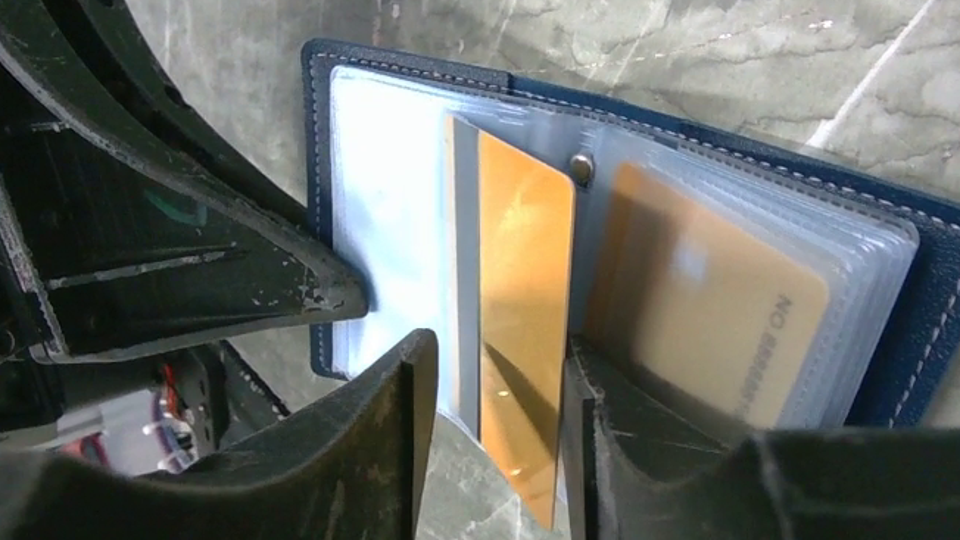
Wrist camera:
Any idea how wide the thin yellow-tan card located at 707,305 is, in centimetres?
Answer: Roughly 4.5 cm.
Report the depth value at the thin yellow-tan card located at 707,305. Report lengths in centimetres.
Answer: It's about 11.6 cm away.
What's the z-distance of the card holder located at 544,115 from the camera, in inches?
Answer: 5.3 in from the camera.
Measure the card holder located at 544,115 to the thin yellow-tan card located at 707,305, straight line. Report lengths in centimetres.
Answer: The distance is about 5.2 cm.
